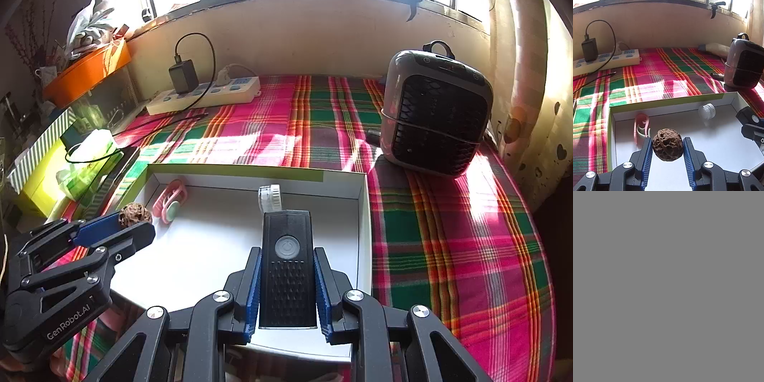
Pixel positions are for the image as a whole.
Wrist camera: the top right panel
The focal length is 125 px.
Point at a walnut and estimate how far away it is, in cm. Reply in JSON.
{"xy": [667, 147], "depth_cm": 10.3}
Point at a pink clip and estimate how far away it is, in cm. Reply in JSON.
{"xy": [641, 125], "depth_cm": 17.9}
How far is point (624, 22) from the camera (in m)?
0.343
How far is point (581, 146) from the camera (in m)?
0.157
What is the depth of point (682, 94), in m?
0.258
